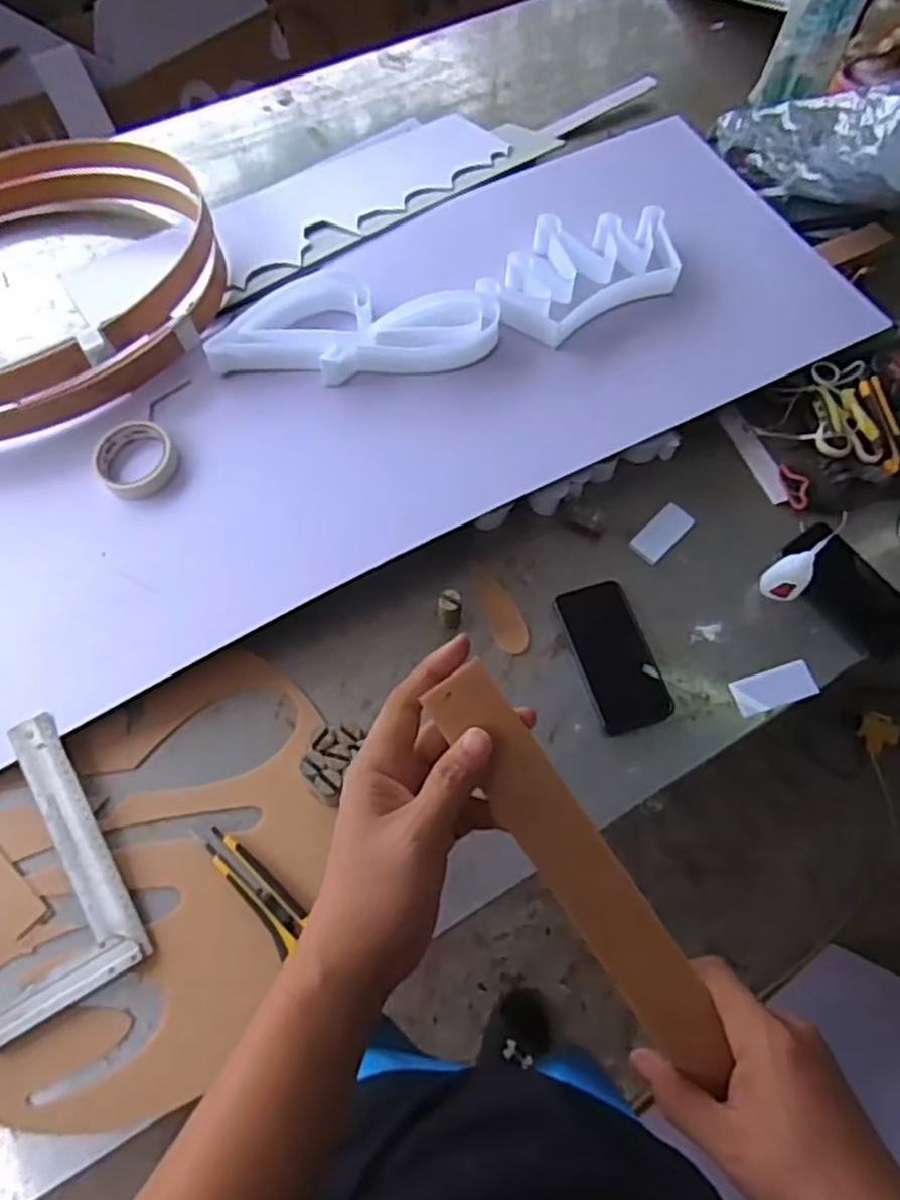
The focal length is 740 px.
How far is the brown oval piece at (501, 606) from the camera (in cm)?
84.1
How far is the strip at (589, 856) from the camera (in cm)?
39.1
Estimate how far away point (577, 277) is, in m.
0.944
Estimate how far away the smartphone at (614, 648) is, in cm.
80.6
